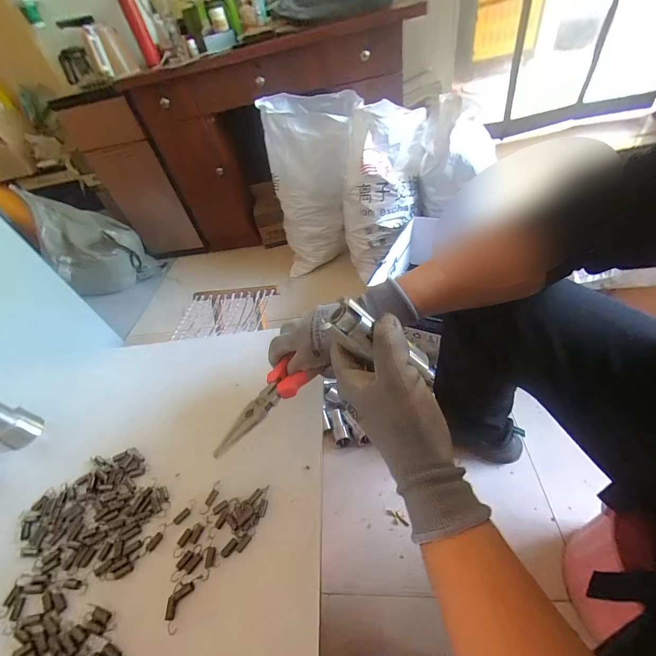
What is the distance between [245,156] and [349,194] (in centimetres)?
47.8

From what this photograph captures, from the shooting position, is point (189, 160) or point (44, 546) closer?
point (44, 546)

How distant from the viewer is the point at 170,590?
300mm

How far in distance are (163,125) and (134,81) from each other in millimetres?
129

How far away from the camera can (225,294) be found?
968 mm

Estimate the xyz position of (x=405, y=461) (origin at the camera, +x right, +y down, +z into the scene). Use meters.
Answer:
(0.052, 0.089, 0.209)

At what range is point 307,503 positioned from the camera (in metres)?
0.344

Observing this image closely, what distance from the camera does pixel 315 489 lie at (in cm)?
35.2

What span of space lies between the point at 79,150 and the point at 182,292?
2.197 ft

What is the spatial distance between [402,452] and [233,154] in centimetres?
128.1

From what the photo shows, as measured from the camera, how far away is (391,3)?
72.0 cm

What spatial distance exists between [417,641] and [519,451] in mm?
418

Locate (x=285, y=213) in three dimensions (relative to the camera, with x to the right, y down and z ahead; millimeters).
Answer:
(-162, -440, 1195)

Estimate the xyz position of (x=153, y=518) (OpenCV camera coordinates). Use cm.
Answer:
(-19.4, 21.3, 34.8)

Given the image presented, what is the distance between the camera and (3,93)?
4.123 ft

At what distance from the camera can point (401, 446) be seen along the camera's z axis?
21.1 cm

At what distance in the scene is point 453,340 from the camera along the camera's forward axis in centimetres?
47.0

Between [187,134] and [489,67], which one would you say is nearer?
[187,134]

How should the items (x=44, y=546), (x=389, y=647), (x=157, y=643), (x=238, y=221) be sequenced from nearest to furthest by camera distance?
(x=157, y=643) < (x=44, y=546) < (x=389, y=647) < (x=238, y=221)

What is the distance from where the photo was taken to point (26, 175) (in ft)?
4.412

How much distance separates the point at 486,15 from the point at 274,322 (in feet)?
6.456

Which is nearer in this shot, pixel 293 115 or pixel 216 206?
pixel 293 115

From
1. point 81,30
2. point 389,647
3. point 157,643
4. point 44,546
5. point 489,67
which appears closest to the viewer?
point 157,643
